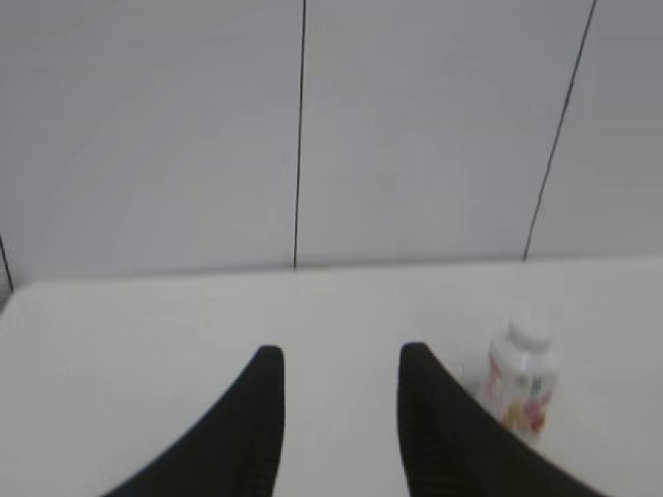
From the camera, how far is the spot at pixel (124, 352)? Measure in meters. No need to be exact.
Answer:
0.50
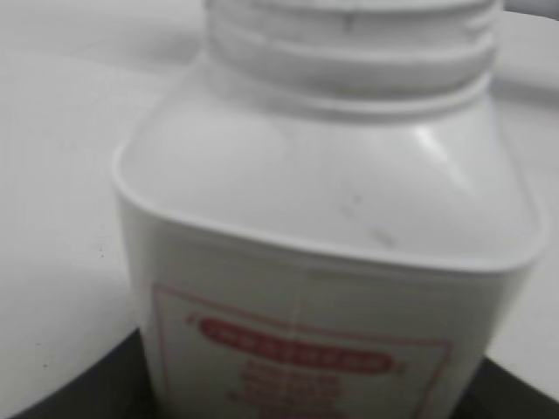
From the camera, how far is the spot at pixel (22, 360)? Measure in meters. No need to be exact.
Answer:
0.14
